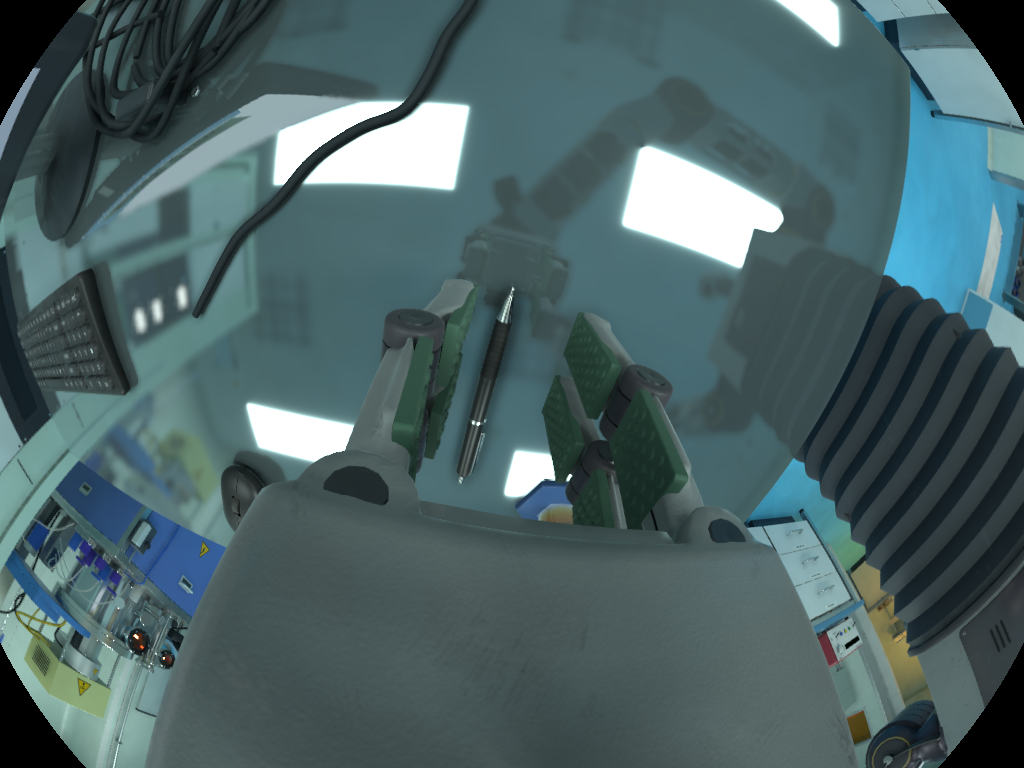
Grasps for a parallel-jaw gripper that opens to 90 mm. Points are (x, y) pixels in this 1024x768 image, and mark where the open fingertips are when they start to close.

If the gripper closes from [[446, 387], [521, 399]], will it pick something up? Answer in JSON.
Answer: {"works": true}

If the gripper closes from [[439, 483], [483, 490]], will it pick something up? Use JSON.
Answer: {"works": false, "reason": "misses"}

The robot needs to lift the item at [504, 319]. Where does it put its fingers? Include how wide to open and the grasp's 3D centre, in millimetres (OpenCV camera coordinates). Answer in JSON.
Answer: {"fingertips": [[454, 394], [508, 405]], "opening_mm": 33, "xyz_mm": [-18, 9, 204]}

